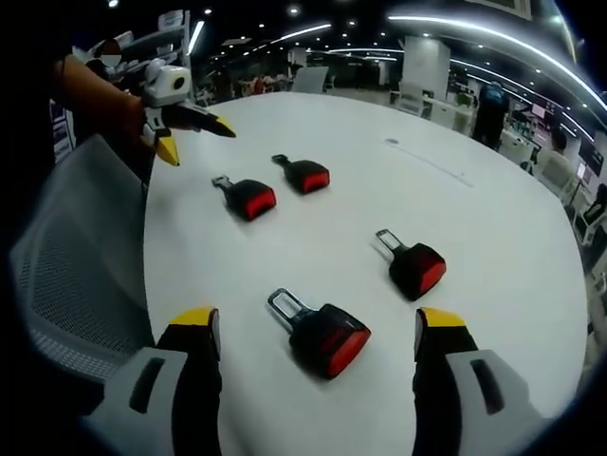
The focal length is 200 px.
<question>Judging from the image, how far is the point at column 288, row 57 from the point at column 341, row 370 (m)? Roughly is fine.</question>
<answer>Roughly 7.25 m.</answer>
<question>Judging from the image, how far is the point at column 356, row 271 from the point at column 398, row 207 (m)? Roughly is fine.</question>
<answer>Roughly 0.13 m.</answer>
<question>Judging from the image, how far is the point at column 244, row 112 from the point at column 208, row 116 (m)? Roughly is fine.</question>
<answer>Roughly 0.76 m.</answer>
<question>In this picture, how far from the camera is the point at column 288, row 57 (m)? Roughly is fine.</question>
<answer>Roughly 4.79 m.</answer>
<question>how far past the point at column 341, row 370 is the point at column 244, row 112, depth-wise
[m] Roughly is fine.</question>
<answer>Roughly 0.78 m.</answer>
